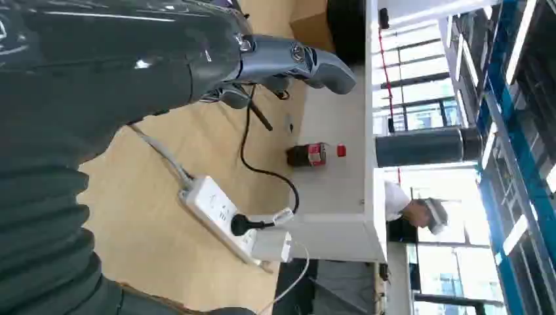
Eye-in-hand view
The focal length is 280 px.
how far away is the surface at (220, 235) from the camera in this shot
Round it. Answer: 46 centimetres
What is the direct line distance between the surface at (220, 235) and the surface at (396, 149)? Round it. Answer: 39 centimetres
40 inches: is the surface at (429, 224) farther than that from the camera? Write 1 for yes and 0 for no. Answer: 1
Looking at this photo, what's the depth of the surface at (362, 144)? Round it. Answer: 75 centimetres
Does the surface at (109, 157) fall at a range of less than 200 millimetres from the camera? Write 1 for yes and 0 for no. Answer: 0
